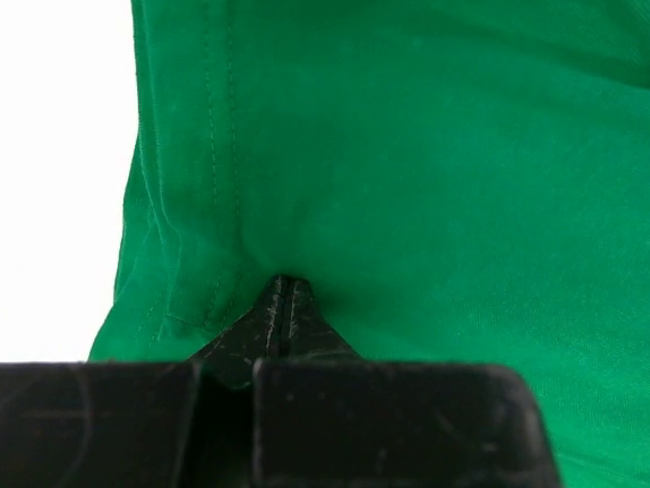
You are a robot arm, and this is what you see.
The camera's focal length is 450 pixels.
Prompt: Please report the distance between the lens and point (283, 5).
Response: Point (283, 5) sits about 0.108 metres away.

Prompt: how far apart point (26, 292) and point (13, 33)
Response: Estimated: 0.106 metres.

Prompt: Find the depth of point (49, 249).
Response: Estimated at 0.170 metres.

Prompt: What's the distance from my viewpoint to point (627, 362)?
Response: About 0.129 metres.

Prompt: What's the camera's distance to point (26, 292)?
Response: Looks like 0.185 metres.

